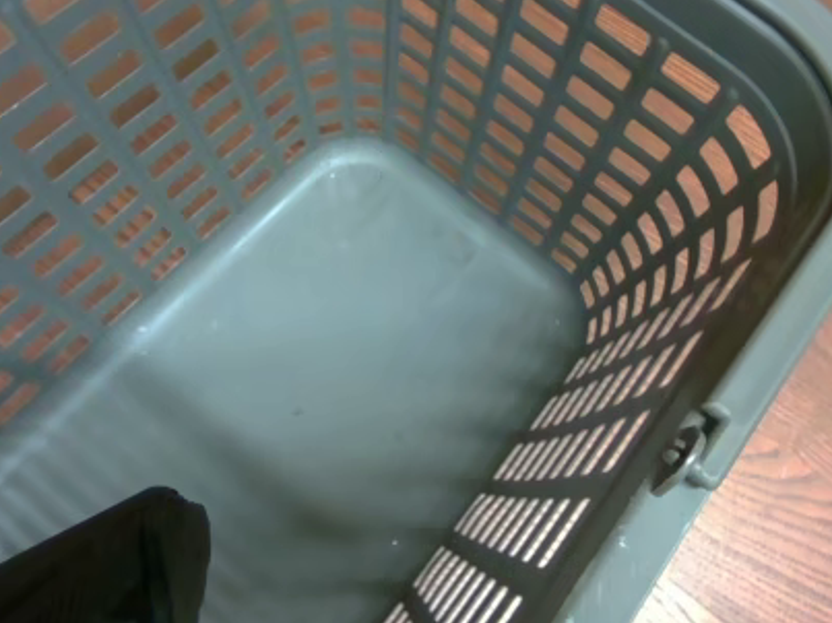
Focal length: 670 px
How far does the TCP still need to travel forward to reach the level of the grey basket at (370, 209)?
The approach-axis offset between the TCP and the grey basket at (370, 209) is 37.1 cm.

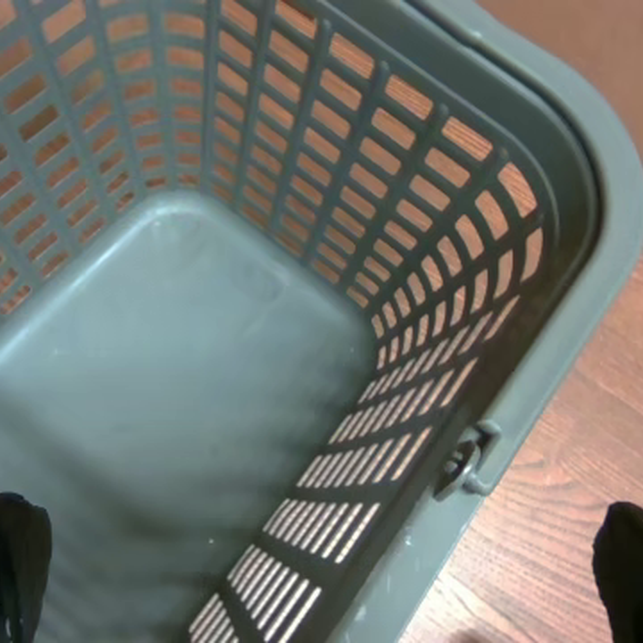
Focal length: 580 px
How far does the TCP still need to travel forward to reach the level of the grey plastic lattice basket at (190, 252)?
The approach-axis offset between the TCP and the grey plastic lattice basket at (190, 252) is 37.5 cm.

